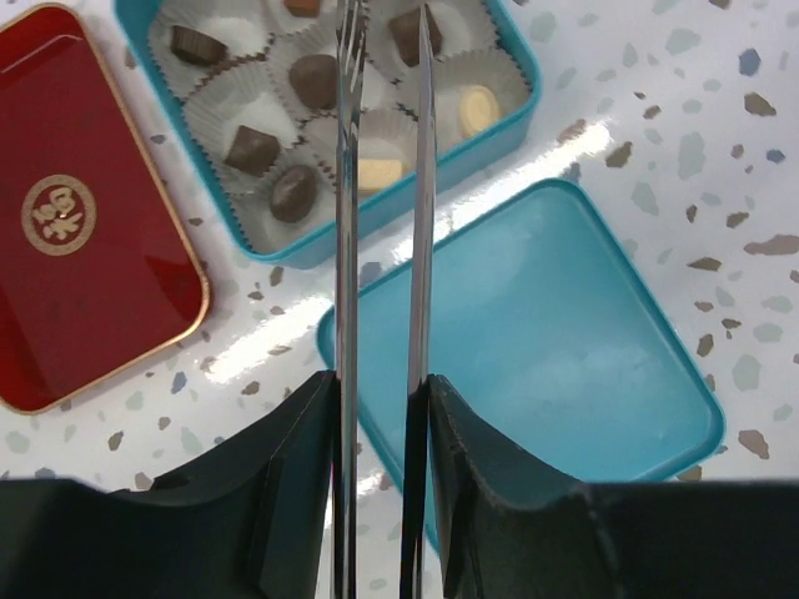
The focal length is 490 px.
> Imagine wiping the image blank with a sideways stroke beginning at the right border. Does the round gold emblem vanish ahead of the centre point?
No.
> Want the round gold emblem farther from the image centre? Push it from which side, right or left?
Right.
